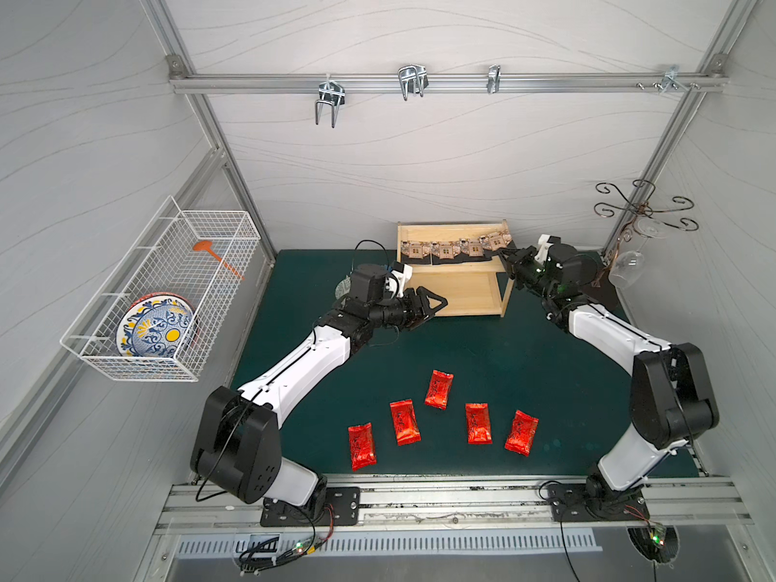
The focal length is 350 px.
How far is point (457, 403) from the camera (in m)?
0.887
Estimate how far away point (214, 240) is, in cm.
82.3
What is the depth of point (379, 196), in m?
1.090
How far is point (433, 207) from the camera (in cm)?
113.8
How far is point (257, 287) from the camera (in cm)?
118.6
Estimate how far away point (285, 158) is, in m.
0.997
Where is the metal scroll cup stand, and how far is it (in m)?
(604, 210), 0.877 m
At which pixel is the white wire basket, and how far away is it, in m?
(196, 264), 0.774 m
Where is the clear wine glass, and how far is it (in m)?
(627, 261), 0.922 m
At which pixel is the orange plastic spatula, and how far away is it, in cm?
(202, 245), 80.2 cm
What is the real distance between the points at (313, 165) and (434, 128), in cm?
36.3
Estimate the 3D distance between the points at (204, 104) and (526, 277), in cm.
87.0
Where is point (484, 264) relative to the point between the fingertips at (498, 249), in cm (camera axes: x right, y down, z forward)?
-3.1, 3.7, 2.5
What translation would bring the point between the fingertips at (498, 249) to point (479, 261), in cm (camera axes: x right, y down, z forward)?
-4.4, 3.0, 2.6
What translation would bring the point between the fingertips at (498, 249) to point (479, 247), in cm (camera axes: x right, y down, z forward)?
-3.9, -1.0, 5.6
